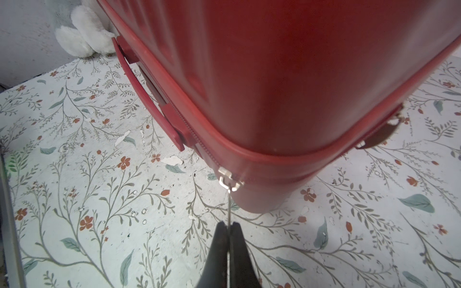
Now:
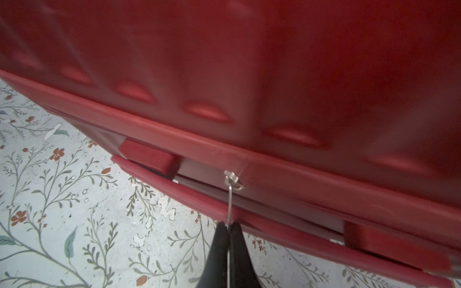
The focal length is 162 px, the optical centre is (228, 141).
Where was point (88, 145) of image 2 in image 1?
[151, 159]
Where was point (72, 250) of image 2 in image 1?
[126, 276]
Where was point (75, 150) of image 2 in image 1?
[139, 162]
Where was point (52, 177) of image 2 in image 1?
[117, 187]
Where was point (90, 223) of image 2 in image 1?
[145, 250]
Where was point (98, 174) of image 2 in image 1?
[158, 194]
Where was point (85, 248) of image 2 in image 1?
[138, 278]
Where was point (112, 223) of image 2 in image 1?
[166, 258]
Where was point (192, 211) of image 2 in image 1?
hidden
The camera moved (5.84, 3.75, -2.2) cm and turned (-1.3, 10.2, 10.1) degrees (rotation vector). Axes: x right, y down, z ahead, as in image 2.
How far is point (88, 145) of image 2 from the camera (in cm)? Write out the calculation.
Same point in image 1: (151, 159)
Lens distortion: small
Corrected for the turn = (151, 159) rotated by (1.3, -10.2, -10.1) degrees = (117, 174)
Disparity in x = 117 − 88 = 29 px
Pixels from centre = 117 − 228 = -111 px
Depth = (focal length × move right − pixels from centre × move ahead) ÷ disparity = (162 × 5.84 − (-111) × (-2.2)) ÷ 29 = (946.08 − 244.2) ÷ 29 = 701.88 ÷ 29 = 24.2 cm
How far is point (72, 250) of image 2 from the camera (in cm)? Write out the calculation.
Same point in image 1: (126, 276)
Lens distortion: small, but non-square pixels can throw off triangulation
Depth ≈ 17.3 cm
